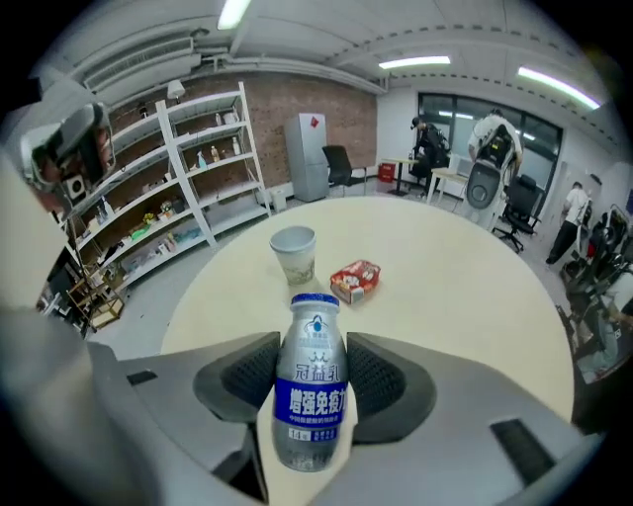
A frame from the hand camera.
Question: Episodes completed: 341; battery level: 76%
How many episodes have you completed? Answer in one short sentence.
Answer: I have completed 341 episodes.

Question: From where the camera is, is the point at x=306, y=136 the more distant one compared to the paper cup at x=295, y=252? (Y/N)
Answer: Y.

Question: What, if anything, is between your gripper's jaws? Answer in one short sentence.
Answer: A silver bottle with a blue cap and a blue label is between my gripper's jaws.

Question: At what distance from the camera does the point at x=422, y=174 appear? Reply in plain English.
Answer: About 282.8 centimetres.

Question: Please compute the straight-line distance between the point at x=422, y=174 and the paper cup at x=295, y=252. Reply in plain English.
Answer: 425.6 centimetres or so.

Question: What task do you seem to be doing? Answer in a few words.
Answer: Picking up or placing an item.

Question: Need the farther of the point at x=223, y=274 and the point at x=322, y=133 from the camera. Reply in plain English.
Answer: I'd go with the point at x=322, y=133.

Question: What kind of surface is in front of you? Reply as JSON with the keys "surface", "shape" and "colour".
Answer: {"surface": "table", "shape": "round", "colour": "cream"}

